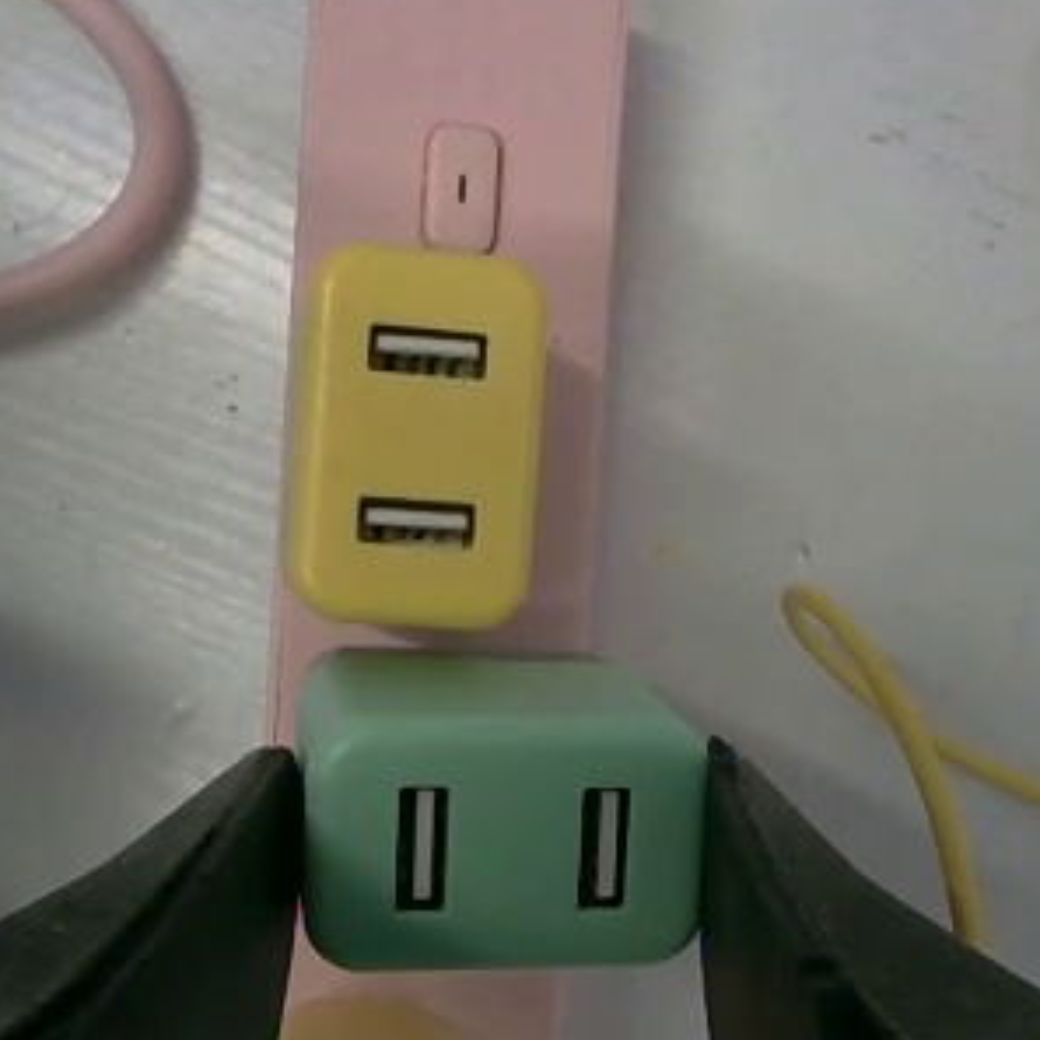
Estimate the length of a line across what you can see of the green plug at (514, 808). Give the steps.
Physical size ~ 3.8 cm
Endpoints: (306, 808), (702, 808)
Size in the image = 702 - 306 = 396 px
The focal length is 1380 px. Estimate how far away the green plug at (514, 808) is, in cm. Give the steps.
Depth = focal length * physical size / size in the image = 1380 * 3.8 / 396 = 13.2 cm
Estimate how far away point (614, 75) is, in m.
0.184
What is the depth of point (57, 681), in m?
0.223
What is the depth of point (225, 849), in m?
0.114
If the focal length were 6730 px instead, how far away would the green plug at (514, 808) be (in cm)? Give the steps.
Depth = focal length * physical size / size in the image = 6730 * 3.8 / 396 = 64.6 cm
